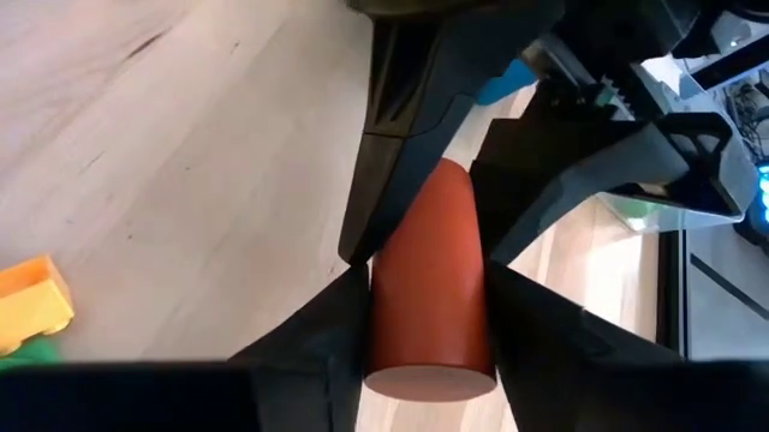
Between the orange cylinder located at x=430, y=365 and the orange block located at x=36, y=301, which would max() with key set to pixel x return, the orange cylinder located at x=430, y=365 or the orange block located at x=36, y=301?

the orange cylinder

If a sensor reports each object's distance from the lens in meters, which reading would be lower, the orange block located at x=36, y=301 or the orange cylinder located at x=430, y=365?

the orange cylinder

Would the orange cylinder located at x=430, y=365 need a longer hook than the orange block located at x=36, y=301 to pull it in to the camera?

no

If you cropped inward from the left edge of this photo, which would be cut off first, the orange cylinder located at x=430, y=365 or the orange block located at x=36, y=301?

the orange block

